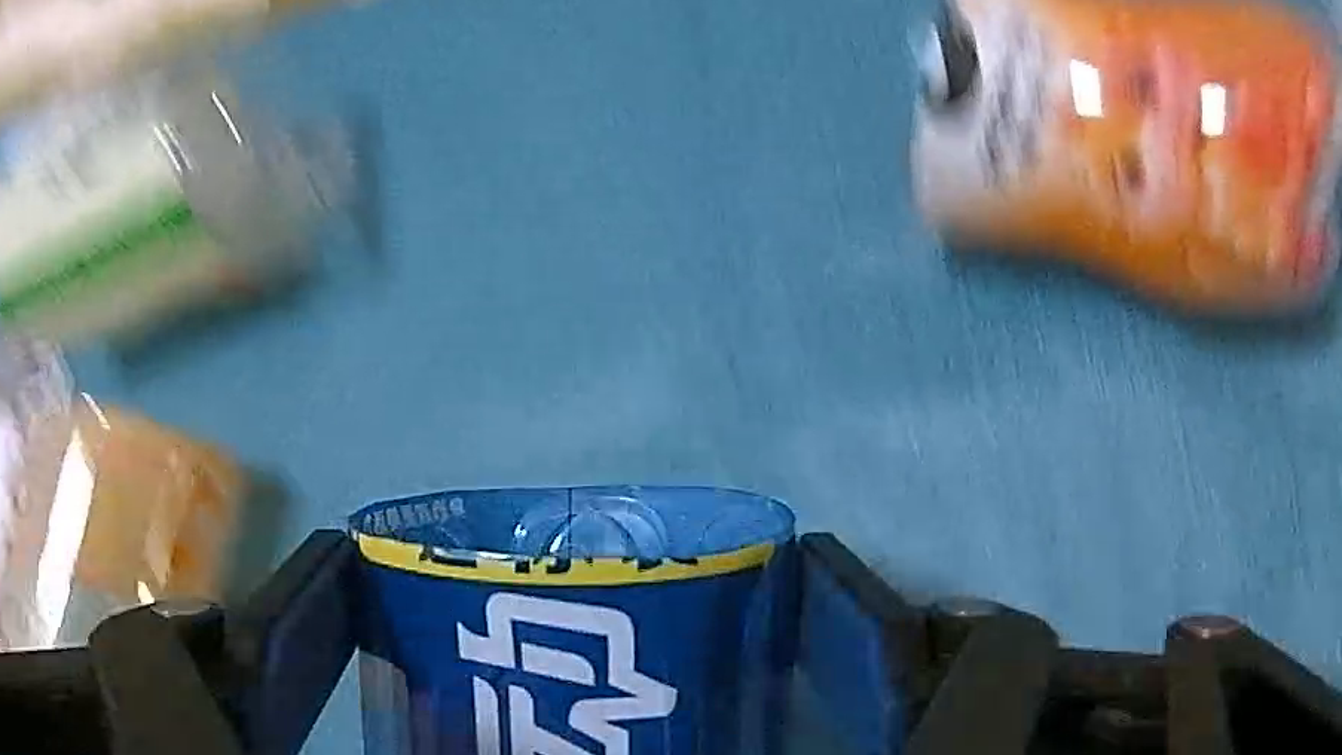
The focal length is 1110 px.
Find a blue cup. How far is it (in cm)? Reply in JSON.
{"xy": [577, 656], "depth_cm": 10.9}
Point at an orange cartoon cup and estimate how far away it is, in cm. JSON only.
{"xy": [1162, 140], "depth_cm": 17.5}
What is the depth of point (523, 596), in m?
0.110
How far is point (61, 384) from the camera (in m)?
0.353
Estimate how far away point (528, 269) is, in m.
0.283
